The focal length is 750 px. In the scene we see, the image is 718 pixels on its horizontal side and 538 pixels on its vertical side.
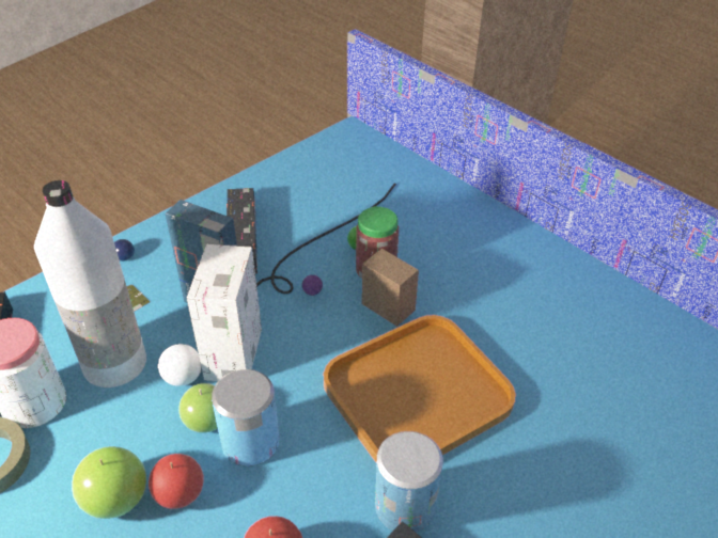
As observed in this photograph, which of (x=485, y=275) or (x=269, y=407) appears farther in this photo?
(x=485, y=275)

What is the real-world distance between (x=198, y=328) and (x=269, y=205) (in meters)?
0.407

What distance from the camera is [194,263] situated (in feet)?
3.551

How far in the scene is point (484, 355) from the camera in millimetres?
1067

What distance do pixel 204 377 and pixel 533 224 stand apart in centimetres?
62.2

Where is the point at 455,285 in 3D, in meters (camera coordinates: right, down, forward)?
(0.154, 0.026, 1.195)

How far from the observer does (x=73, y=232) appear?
87.7 cm

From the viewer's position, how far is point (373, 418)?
1007 mm

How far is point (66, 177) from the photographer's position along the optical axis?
276.5cm

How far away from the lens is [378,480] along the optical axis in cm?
85.3

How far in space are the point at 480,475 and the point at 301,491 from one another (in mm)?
225

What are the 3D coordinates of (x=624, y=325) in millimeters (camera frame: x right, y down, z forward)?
(405, 85, 1137)

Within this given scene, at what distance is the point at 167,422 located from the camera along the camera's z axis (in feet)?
3.295

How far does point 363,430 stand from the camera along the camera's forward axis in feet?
3.198

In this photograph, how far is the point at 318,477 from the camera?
0.946 meters

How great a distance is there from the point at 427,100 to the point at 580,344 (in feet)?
1.733

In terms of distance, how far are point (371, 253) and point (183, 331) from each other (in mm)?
303

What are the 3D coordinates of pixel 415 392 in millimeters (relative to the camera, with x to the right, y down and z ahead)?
(78, 171, 1039)

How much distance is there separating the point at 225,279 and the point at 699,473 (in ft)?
2.148
